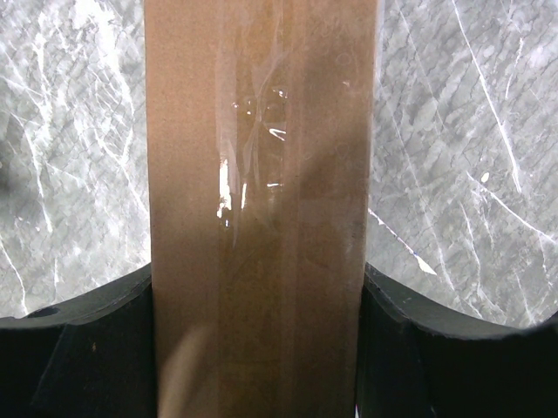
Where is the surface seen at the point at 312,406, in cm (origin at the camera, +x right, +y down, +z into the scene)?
(1.0, 5.8, 10.0)

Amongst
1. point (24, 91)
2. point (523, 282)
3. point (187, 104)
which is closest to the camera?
point (187, 104)

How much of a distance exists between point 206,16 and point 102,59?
223 millimetres

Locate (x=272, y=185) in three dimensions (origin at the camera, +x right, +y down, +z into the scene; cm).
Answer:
(-0.1, -0.7, 9.1)

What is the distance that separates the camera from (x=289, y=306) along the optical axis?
3.78 inches

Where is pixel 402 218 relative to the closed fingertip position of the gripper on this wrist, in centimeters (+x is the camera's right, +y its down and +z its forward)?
(10.9, -1.2, 13.3)

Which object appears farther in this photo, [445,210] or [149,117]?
[445,210]

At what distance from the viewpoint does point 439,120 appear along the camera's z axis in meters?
0.271

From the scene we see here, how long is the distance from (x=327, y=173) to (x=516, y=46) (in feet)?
0.890

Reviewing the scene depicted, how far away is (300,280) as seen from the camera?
0.312 ft

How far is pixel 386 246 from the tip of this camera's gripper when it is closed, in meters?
0.167

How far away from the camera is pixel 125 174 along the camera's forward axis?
0.901 ft

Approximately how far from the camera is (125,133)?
0.886ft

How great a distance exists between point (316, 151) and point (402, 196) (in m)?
0.210

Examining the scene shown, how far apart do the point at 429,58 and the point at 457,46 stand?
2.3 centimetres

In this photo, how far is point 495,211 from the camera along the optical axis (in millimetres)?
282

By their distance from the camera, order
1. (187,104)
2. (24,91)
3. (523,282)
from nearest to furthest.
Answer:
(187,104) < (24,91) < (523,282)

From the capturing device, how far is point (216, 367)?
9.8 cm

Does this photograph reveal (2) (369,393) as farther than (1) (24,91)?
No

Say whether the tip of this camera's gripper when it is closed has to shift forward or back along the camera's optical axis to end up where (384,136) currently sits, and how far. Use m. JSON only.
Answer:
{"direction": "forward", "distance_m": 0.123}

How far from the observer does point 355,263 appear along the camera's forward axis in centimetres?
9.6

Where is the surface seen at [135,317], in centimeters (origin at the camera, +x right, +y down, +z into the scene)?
(-3.7, 2.8, 8.8)

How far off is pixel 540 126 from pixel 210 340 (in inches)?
12.13

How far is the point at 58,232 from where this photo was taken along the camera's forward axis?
28.1 cm

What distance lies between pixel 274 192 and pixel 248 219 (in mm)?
10

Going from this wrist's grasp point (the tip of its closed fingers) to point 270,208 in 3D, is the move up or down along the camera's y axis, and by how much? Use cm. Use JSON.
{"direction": "up", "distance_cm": 1.8}

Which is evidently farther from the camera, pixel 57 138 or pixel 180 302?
pixel 57 138
